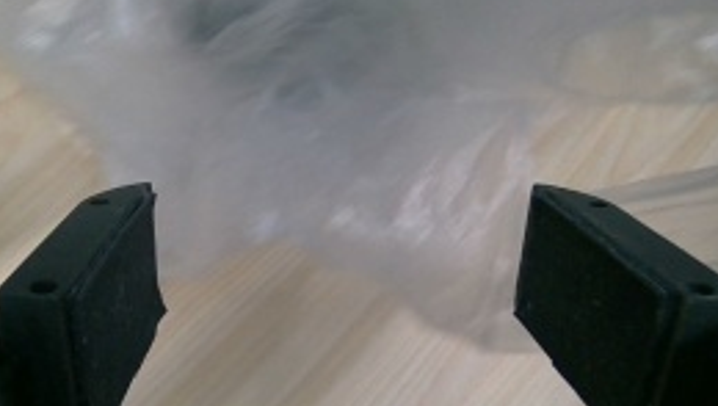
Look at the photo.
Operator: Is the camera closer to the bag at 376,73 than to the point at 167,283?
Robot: no
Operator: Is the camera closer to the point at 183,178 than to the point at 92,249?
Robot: no
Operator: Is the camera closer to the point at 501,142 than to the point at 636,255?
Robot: no
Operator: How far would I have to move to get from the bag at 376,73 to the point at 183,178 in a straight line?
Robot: approximately 0.092 m
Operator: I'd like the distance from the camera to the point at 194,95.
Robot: approximately 0.226 m
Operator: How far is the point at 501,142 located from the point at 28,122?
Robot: approximately 0.182 m
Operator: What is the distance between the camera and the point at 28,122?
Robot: approximately 0.205 m
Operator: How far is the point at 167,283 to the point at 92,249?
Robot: approximately 0.124 m
